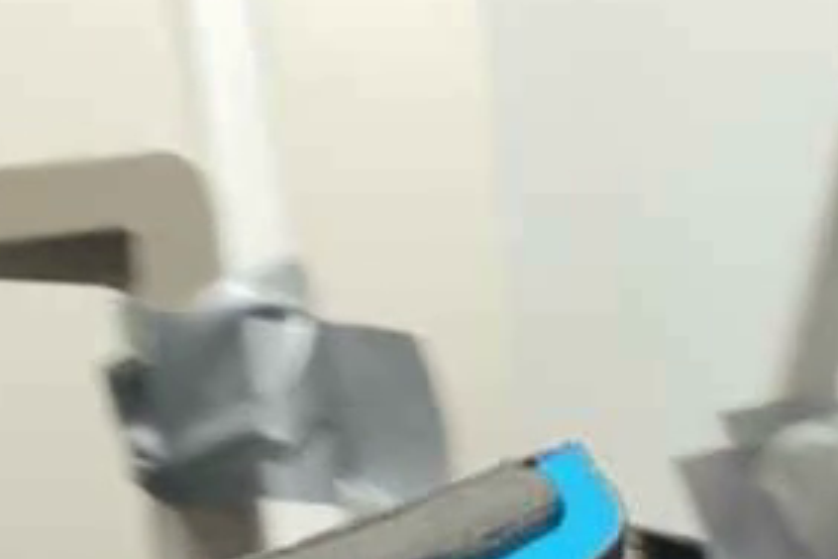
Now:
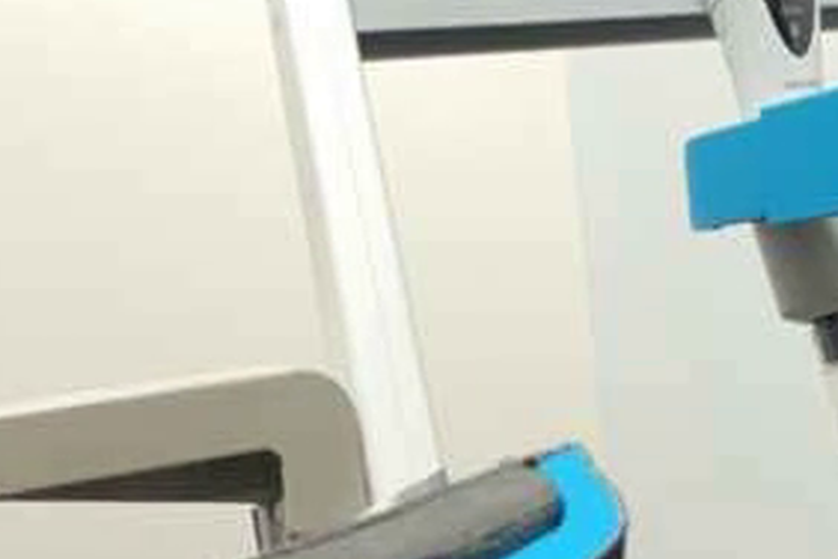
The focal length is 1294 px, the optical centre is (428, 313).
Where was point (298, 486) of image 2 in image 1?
[155, 270]
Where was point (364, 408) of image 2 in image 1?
[223, 192]
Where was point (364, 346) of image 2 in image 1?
[224, 131]
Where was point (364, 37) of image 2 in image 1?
out of view
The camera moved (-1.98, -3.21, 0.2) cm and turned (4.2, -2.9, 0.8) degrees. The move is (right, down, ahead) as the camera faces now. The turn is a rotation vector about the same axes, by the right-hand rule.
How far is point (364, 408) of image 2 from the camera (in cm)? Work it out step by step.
In image 1: (223, 192)
Lens distortion: small
Without the rotation = (223, 192) rotated by (-4.2, 2.9, -0.8) degrees = (289, 290)
Shift in y = 290 - 408 = -118 px
Pixels from centre = 290 - 313 = -23 px
Depth = (focal length * move down - pixels from centre * move ahead) / shift = (1294 * (-3.21) - (-23) * 0.2) / (-118) = (-4153.74 - (-4.6)) / (-118) = -4149.14 / (-118) = 35.2 cm
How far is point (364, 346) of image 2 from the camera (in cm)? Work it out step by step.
In image 1: (224, 131)
Lens distortion: small
Without the rotation = (224, 131) rotated by (-4.2, 2.9, -0.8) degrees = (290, 230)
Shift in y = 230 - 346 = -116 px
Pixels from centre = 230 - 313 = -83 px
Depth = (focal length * move down - pixels from centre * move ahead) / shift = (1294 * (-3.21) - (-83) * 0.2) / (-116) = (-4153.74 - (-16.6)) / (-116) = -4137.14 / (-116) = 35.7 cm
